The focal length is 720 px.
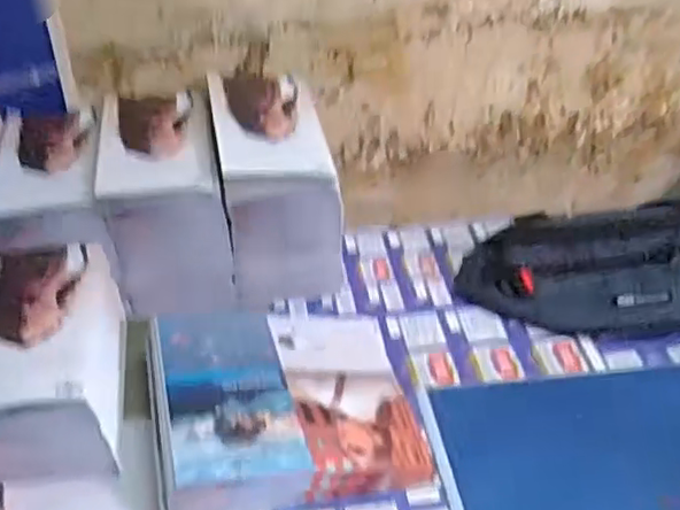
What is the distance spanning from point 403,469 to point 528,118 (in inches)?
18.83

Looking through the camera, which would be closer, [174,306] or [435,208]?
[174,306]

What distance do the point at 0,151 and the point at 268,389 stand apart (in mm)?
355

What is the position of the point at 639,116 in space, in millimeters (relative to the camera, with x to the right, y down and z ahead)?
(358, -168, 904)

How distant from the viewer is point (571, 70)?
2.773 ft

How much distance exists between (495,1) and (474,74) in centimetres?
8.2

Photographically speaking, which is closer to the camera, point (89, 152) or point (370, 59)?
point (89, 152)

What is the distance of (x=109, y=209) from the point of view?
629mm

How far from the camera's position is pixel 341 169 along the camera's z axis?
0.85 m

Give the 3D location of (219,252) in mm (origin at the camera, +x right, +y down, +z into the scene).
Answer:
(-117, -3, 685)

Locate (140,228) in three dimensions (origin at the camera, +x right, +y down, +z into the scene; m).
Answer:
(-0.185, -0.025, 0.645)

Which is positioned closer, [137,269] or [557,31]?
[137,269]

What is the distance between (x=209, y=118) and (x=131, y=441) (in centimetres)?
31.4

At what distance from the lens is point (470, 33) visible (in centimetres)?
78.7

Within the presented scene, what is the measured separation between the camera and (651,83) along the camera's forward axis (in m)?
0.88

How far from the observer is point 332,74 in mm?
782

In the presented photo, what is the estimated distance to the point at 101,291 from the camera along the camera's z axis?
2.048 ft

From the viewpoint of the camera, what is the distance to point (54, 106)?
0.73m

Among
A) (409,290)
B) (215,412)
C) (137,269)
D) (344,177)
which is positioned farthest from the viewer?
(344,177)

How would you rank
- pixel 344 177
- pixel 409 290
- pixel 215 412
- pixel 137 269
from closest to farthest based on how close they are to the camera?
pixel 215 412 → pixel 137 269 → pixel 409 290 → pixel 344 177

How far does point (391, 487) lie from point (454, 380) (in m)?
0.13

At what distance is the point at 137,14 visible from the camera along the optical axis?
693 mm

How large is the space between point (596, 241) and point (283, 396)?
349 millimetres
